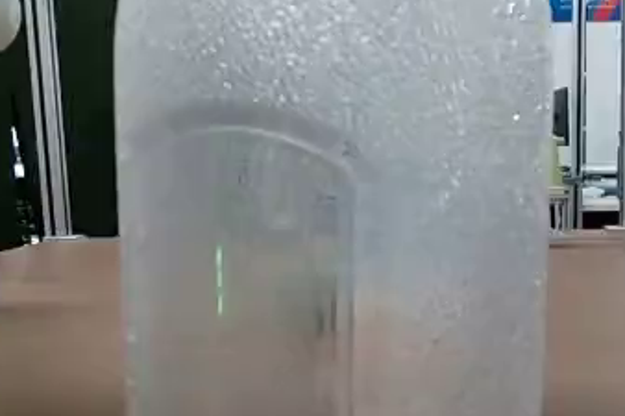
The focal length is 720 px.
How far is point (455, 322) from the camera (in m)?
0.120
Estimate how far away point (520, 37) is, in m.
0.119
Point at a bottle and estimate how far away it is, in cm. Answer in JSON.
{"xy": [335, 21], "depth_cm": 10.9}
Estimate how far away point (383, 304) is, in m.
0.116
